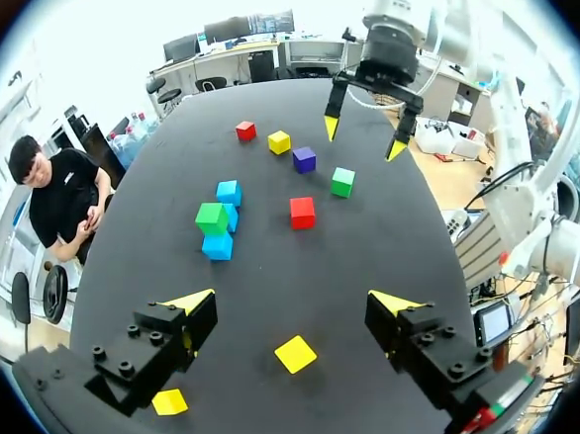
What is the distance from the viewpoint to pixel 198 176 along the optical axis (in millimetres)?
370

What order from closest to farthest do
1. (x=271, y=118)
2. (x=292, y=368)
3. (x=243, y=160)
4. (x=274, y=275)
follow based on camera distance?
(x=292, y=368) → (x=274, y=275) → (x=243, y=160) → (x=271, y=118)

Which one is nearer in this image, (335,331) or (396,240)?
(335,331)

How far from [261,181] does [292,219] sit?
4.40 inches

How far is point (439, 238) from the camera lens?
0.26 metres

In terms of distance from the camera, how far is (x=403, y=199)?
305 mm

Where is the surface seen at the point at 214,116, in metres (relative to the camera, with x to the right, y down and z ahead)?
(-0.218, -0.291, 0.521)

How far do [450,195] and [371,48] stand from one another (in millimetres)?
1575

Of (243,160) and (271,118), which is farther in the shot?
(271,118)

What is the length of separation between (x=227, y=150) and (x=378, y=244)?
1.119 ft

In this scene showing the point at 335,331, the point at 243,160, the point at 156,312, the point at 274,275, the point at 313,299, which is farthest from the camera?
the point at 243,160

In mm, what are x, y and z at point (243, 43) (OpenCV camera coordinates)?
(-558, -2095, 1824)

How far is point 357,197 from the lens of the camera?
1.027ft

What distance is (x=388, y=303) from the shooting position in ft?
0.28

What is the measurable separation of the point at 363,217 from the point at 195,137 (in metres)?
0.43

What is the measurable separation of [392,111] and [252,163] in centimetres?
238.2

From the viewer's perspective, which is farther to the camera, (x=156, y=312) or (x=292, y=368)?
(x=292, y=368)

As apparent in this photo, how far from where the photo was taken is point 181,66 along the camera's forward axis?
1.80m

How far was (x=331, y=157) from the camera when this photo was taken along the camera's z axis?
371mm

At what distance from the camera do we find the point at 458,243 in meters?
0.50

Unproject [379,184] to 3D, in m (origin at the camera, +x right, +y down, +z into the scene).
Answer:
(0.151, -0.055, 0.326)

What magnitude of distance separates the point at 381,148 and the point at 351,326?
34.0 centimetres

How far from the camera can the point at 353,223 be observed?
285 millimetres
